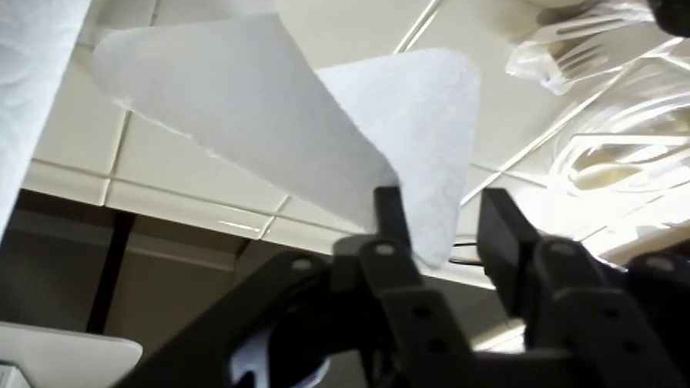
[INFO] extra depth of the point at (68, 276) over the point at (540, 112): 178 cm.
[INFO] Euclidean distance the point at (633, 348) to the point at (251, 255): 235 cm.
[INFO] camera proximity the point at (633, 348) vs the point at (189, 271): The point at (633, 348).
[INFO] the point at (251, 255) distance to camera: 238 cm.
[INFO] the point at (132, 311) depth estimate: 228 cm.
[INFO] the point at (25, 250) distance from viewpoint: 219 cm.
